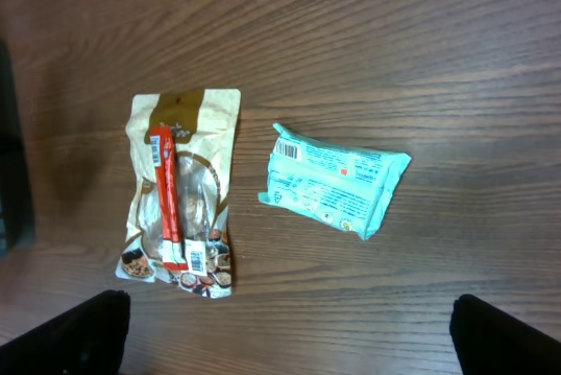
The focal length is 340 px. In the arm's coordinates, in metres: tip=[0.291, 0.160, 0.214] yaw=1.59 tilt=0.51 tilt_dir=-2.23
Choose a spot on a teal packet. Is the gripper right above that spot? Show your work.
Teal packet: pixel (333, 182)
Where the gripper would land: (391, 201)
Gap right in the picture ≈ -0.050 m
Gap up in the picture ≈ 0.015 m
Picture right, in the arm's axes = (cos(yaw), sin(yaw)) = (cos(1.59), sin(1.59)) = (-0.019, 1.000)
Picture up, in the arm's axes = (-sin(yaw), cos(yaw)) = (-1.000, -0.019)
Move = gap right × picture right + gap up × picture up = -0.050 × (-0.019, 1.000) + 0.015 × (-1.000, -0.019) = (-0.014, -0.050) m
New position = tip + move = (0.291, 0.160) + (-0.014, -0.050) = (0.277, 0.110) m
Length of the move = √((-0.014)² + (-0.050)²) = 0.052 m
Lined up (within 0.02 m)? 0.052 ≥ 0.02, so no
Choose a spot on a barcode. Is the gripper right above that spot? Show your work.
Barcode: pixel (154, 139)
Where the gripper would land: (391, 201)
Gap right in the picture ≈ -0.245 m
Gap up in the picture ≈ 0.053 m
Picture right, in the arm's axes = (cos(yaw), sin(yaw)) = (cos(1.59), sin(1.59)) = (-0.019, 1.000)
Picture up, in the arm's axes = (-sin(yaw), cos(yaw)) = (-1.000, -0.019)
Move = gap right × picture right + gap up × picture up = -0.245 × (-0.019, 1.000) + 0.053 × (-1.000, -0.019) = (-0.048, -0.246) m
New position = tip + move = (0.291, 0.160) + (-0.048, -0.246) = (0.243, -0.086) m
Length of the move = √((-0.048)² + (-0.246)²) = 0.251 m
Lined up (within 0.02 m)? 0.251 ≥ 0.02, so no
